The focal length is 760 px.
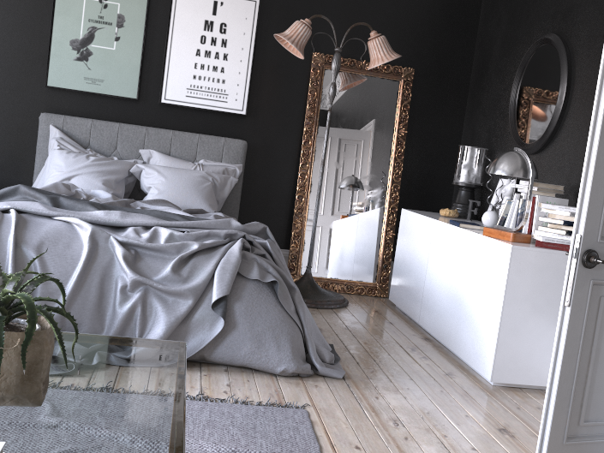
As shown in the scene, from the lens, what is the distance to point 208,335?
4246mm

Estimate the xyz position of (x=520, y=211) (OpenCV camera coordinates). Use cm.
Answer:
(146, -10, 503)

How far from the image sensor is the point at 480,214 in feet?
21.9

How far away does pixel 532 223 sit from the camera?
4891mm

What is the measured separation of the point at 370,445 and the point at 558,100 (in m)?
3.11

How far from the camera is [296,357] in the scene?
4281 mm

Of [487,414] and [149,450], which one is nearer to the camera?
[149,450]

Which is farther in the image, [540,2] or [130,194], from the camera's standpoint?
[130,194]

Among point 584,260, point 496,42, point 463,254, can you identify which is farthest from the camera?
point 496,42

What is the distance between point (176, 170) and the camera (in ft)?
21.0

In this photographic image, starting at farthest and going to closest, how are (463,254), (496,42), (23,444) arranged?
(496,42), (463,254), (23,444)

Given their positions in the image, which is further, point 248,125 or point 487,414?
point 248,125

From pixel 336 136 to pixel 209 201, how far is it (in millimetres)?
1468

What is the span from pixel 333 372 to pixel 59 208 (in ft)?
6.51

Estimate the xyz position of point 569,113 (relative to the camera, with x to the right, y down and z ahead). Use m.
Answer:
(1.89, -0.80, 5.28)

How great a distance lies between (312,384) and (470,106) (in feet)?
13.0

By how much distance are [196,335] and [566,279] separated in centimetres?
210

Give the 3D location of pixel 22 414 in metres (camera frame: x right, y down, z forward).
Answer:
(-0.65, 0.44, 1.80)

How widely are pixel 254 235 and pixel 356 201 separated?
2329mm

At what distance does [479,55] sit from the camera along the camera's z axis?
715 cm

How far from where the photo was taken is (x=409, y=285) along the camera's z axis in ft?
20.8

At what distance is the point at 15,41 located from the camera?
21.9 ft

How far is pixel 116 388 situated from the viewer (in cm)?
206
